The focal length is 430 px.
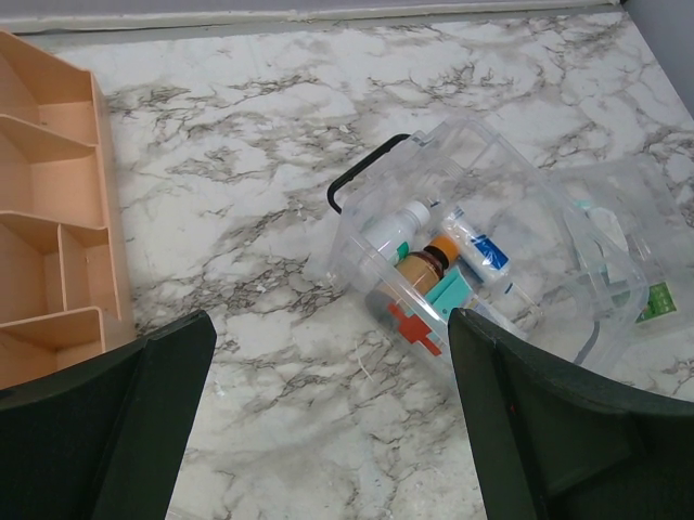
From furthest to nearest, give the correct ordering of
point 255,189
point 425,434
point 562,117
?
point 562,117
point 255,189
point 425,434

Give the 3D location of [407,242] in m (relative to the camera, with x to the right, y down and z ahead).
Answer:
(0.052, -0.022, 0.396)

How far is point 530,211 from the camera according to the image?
486 millimetres

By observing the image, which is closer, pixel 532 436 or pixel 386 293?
pixel 532 436

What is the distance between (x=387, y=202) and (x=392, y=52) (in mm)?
218

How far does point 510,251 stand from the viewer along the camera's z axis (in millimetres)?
462

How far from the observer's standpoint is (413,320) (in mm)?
331

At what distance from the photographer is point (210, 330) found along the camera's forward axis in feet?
0.483

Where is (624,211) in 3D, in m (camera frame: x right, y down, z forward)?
(0.333, -0.066, 0.514)

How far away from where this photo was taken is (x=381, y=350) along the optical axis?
1.305 ft

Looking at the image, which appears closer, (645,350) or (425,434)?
(425,434)

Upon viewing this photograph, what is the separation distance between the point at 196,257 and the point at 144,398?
12.28 inches

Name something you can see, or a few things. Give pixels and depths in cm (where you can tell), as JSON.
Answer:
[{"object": "red cross", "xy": [412, 326], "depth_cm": 34.1}, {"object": "teal packet", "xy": [447, 294], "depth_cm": 38.4}, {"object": "black handle", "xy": [367, 161]}]

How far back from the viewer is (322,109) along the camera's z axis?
47.6 cm

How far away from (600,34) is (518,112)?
0.231 metres

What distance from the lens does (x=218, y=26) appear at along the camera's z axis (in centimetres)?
48.7

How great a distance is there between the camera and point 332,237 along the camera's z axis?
425mm

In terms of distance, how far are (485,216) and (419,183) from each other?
0.083 metres
